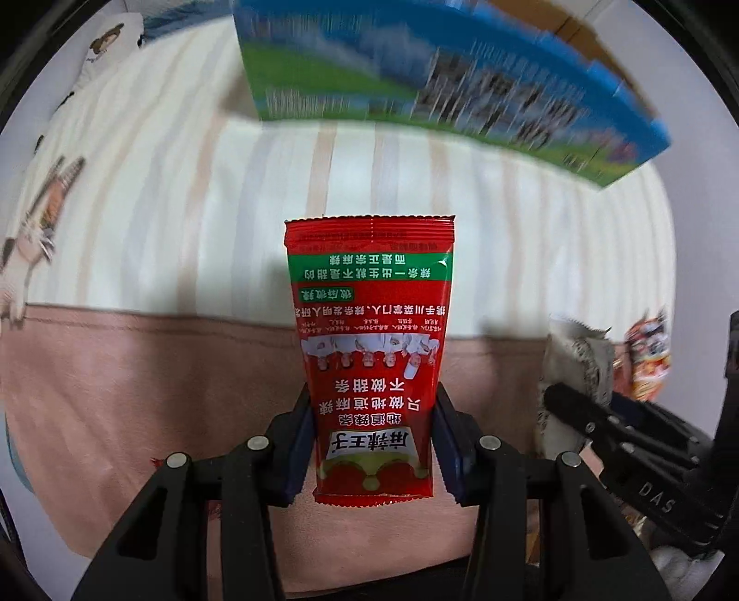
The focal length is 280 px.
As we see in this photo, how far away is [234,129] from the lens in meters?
0.167

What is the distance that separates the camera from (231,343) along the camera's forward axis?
6.38 inches

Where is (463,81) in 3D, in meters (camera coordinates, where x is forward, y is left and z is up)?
(0.119, -0.054, 0.138)

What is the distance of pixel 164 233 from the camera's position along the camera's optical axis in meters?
0.159

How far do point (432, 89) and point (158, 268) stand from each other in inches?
8.53

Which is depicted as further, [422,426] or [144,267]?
[144,267]

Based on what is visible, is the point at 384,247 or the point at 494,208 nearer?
the point at 384,247

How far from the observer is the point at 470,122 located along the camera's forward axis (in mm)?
158

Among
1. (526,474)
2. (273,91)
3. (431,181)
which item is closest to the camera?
(526,474)

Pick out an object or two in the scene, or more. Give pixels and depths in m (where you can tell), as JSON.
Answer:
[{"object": "red snack packet", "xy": [370, 333], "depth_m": 0.087}, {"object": "grey packet", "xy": [576, 365]}, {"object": "cream striped cloth", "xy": [185, 208], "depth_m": 0.163}]

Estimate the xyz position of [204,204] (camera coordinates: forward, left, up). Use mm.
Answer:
(166, 120, 79)

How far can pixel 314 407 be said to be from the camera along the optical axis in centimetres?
9.2

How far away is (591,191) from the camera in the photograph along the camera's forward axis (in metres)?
0.210

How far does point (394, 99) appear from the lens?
0.142 metres

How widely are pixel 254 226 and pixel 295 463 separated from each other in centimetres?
15.2

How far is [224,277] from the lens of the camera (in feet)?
0.540

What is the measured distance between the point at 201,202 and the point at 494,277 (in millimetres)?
222

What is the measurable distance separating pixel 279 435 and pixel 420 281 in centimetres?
6.4
